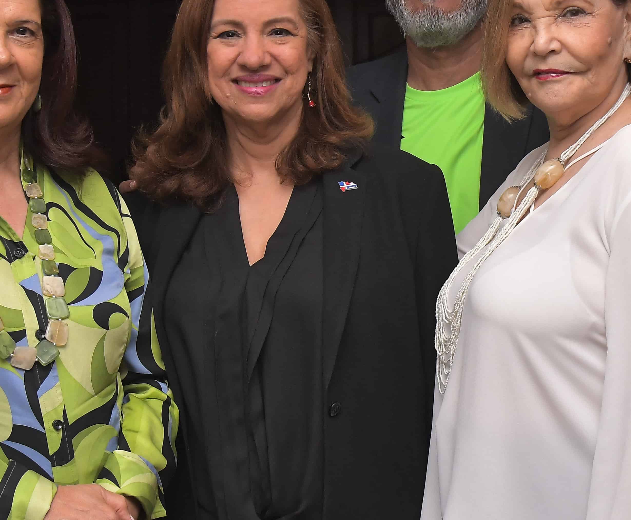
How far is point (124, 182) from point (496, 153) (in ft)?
2.94

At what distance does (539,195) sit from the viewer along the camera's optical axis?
6.05 feet

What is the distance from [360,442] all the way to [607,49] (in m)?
0.83

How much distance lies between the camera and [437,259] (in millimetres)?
2040

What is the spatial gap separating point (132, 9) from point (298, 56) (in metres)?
5.65

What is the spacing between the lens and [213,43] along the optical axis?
2.07 metres

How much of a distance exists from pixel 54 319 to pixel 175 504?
466mm

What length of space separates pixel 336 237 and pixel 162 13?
584 cm

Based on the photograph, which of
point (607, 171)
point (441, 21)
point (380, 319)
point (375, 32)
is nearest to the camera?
point (607, 171)

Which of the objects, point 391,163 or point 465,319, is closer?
point 465,319

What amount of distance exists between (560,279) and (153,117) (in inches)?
242

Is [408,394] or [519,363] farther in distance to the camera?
[408,394]

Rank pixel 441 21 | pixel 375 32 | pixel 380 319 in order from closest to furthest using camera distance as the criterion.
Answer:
pixel 380 319 < pixel 441 21 < pixel 375 32

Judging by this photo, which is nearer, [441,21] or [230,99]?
[230,99]

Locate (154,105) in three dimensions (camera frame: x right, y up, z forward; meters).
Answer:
(-1.20, 1.15, 7.48)

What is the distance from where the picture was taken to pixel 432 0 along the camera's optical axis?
8.67ft

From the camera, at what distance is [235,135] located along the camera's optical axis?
2.15 metres

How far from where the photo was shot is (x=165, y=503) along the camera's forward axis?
1.93m

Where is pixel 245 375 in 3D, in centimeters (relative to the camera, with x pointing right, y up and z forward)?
(-13, -21, 188)

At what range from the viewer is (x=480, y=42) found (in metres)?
2.65

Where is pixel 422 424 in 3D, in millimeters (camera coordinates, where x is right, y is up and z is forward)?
(208, -320, 1980)

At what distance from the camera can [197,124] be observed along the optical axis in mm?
2159

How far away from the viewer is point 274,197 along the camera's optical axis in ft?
6.86
